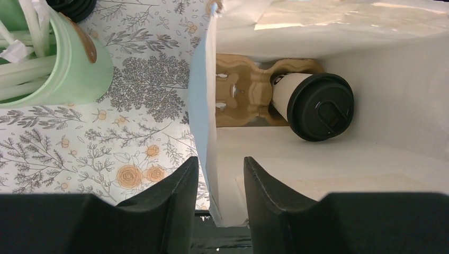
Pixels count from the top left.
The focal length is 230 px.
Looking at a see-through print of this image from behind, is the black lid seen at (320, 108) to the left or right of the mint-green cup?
Left
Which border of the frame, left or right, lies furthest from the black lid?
Left
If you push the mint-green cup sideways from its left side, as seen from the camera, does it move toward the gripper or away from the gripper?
Toward the gripper
